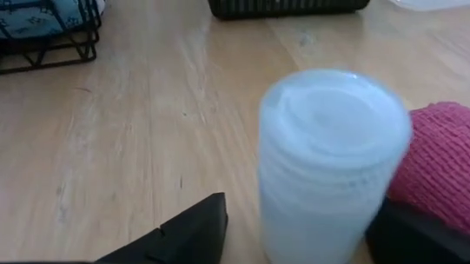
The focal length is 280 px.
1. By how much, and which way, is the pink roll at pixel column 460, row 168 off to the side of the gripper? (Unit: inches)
Right: 1.8 in
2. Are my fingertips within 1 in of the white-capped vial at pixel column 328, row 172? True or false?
False
